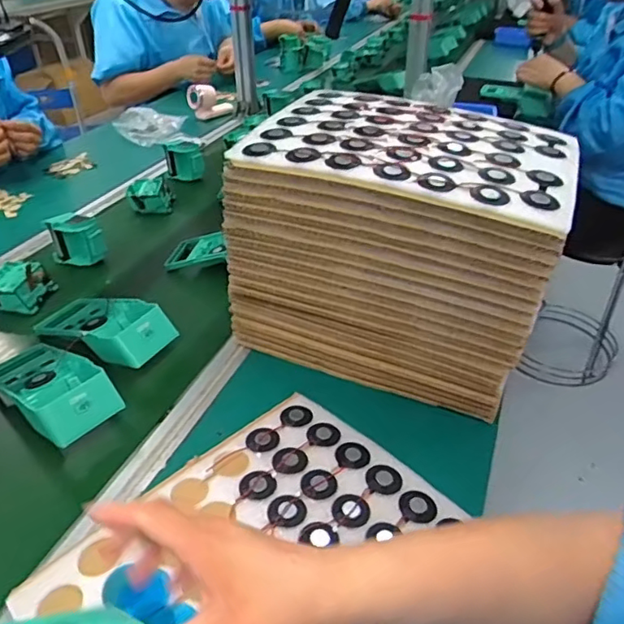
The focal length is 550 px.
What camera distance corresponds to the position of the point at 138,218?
3.233 ft

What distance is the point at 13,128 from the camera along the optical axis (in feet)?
3.494

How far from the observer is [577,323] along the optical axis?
1.771 metres

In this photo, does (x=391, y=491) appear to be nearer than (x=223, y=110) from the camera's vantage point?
Yes

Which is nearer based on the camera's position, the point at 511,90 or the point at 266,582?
the point at 266,582

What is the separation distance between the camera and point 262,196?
53.5 cm

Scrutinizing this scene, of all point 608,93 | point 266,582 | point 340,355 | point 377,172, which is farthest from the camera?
point 608,93

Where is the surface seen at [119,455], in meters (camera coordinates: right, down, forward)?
(-0.204, 0.151, 0.575)

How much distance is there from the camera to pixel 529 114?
52.42 inches

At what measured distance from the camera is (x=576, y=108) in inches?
42.77

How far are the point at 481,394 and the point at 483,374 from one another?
2.7cm

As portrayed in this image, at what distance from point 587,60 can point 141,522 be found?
127.3 centimetres

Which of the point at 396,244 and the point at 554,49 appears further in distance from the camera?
the point at 554,49

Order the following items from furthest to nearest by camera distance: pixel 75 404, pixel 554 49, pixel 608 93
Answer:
pixel 554 49, pixel 608 93, pixel 75 404

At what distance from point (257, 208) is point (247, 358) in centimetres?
19.7

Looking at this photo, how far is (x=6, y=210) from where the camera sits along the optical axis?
1.009 meters

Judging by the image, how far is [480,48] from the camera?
198.2cm

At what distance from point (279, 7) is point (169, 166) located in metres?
1.323

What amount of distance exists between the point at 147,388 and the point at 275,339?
0.533 feet

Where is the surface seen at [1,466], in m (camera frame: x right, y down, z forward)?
(-0.346, 0.172, 0.607)

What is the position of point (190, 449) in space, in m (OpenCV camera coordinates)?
(-0.124, 0.141, 0.557)

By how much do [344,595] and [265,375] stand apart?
385mm

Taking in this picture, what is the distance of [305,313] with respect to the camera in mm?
607
